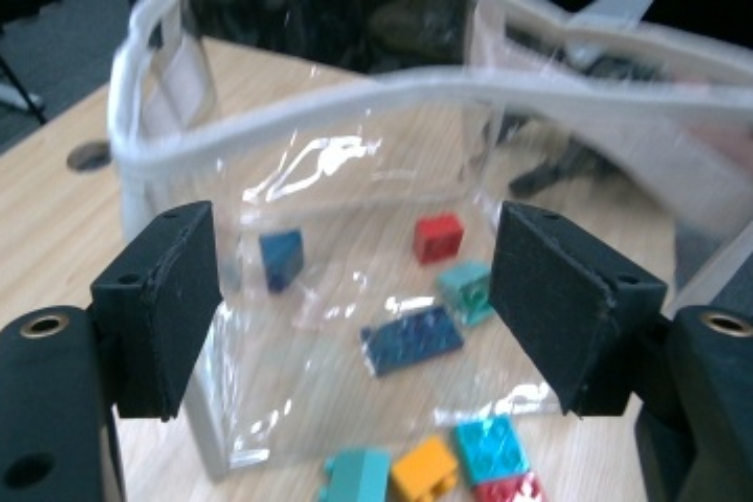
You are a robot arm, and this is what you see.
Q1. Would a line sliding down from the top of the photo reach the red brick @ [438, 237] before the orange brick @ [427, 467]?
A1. Yes.

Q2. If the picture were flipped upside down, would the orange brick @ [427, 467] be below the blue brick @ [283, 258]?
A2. No.

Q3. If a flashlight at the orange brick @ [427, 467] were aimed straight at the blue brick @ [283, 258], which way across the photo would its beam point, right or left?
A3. Left.

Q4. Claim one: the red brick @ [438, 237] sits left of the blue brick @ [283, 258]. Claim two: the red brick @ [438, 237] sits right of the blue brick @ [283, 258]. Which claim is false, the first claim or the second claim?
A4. The first claim.

